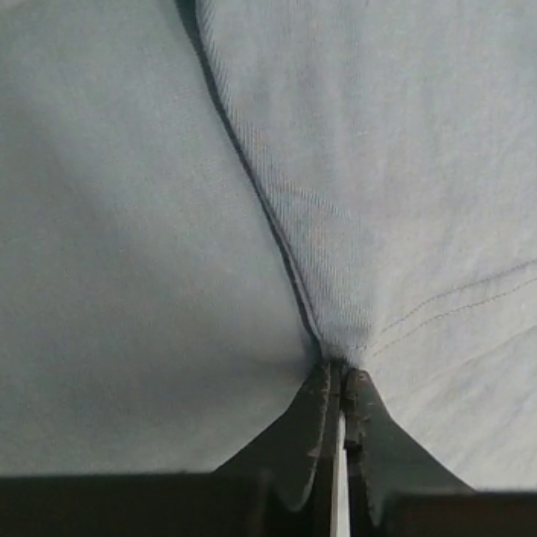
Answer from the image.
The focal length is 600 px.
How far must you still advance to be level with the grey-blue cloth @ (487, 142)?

0.060 m

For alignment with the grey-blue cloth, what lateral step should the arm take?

right 0.039 m

